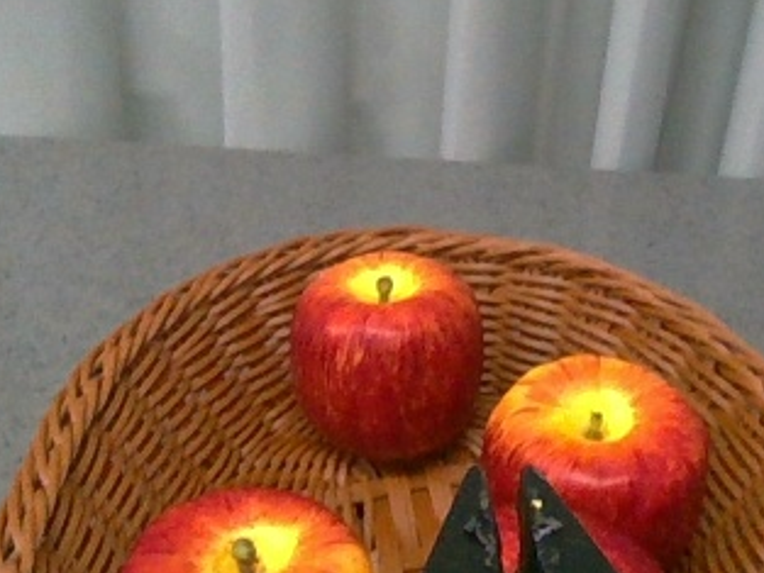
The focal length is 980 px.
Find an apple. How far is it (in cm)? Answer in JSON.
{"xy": [386, 323], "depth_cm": 32.1}
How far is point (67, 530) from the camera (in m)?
0.274
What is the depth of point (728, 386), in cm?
33.1
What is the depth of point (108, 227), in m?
0.536
